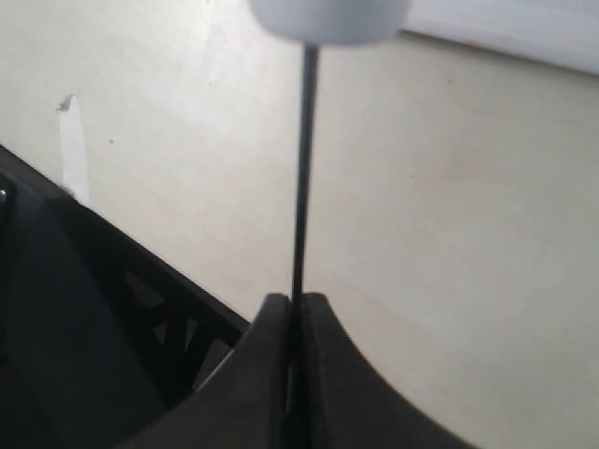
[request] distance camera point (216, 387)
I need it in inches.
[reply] ~2.9in
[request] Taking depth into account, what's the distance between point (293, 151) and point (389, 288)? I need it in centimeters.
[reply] ~7.3cm
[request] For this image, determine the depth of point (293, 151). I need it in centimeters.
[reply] ~20.8cm
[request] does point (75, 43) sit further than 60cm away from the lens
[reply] no
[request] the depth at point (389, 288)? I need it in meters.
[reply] ~0.190m
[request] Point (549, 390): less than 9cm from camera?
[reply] no
